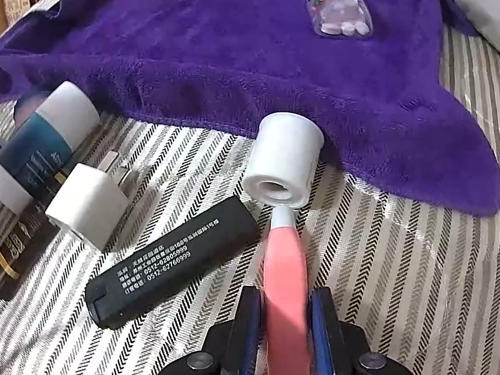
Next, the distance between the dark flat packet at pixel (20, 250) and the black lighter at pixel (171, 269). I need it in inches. About 3.4 inches.
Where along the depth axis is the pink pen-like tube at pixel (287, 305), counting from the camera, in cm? About 11.0 centimeters.
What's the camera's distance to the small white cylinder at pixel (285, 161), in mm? About 121 millimeters.
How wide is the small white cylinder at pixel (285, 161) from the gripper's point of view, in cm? About 2.6 centimeters.
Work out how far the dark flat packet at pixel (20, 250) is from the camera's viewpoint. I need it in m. About 0.124 meters.
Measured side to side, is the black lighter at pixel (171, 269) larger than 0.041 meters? No.
